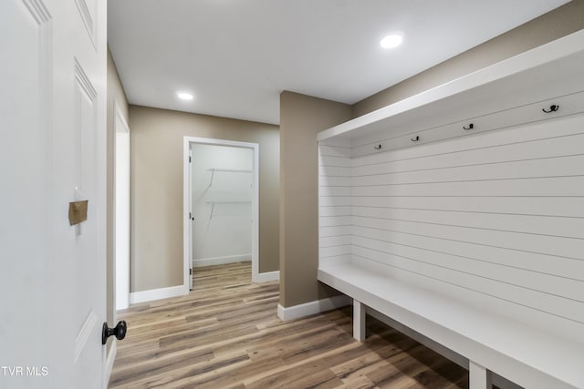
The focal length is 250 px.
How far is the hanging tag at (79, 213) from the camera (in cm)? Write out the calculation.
Edges: (78, 200), (78, 224)
True span ≈ 5.3 cm
Span in the image = 224 − 200 = 24 px
Distance = focal length × true span ÷ span in the image = 250 × 5.3 ÷ 24 = 55.2 cm
